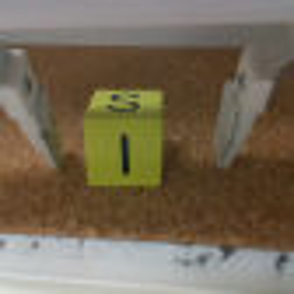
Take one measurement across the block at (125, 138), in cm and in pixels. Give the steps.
Real size: about 3.2 cm
Opposite edges: (85, 138), (162, 138)
Size in pixels = 162 - 85 = 77 px
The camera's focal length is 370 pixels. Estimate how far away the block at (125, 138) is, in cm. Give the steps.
Depth = focal length * real size / size in pixels = 370 * 3.2 / 77 = 15.4 cm
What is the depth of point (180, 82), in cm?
30.1
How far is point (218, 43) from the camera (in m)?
0.401
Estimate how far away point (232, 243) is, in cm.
13.4
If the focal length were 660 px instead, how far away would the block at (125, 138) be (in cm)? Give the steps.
Depth = focal length * real size / size in pixels = 660 * 3.2 / 77 = 27.4 cm
